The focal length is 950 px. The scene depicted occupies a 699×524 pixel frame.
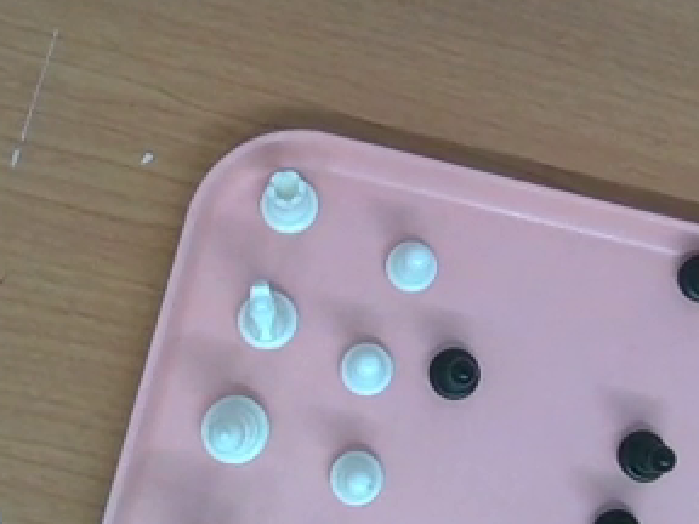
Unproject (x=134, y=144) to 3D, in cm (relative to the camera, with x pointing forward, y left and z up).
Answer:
(30.6, 6.7, 3.7)

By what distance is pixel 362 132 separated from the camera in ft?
1.013

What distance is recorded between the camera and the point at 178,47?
31.1 cm

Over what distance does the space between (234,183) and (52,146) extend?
5.8 centimetres

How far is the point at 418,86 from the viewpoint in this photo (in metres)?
0.312

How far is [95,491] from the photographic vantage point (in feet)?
0.952

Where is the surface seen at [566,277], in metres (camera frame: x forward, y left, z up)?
(0.301, -0.070, -0.005)

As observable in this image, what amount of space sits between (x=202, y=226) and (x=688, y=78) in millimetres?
170

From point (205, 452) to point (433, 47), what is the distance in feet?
0.486

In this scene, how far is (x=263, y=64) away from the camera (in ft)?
1.021

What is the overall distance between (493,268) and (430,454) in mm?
61

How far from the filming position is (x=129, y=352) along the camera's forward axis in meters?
0.296

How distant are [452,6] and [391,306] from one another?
10.4cm

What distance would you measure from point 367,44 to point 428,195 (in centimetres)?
5.5

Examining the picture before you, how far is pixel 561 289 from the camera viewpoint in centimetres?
30.0

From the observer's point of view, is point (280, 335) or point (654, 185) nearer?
point (280, 335)

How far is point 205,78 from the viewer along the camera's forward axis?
0.310m

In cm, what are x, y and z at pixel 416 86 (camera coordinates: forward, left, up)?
(31.2, -2.2, 5.8)

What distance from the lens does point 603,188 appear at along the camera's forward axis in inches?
12.14

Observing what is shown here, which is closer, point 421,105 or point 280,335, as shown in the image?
point 280,335
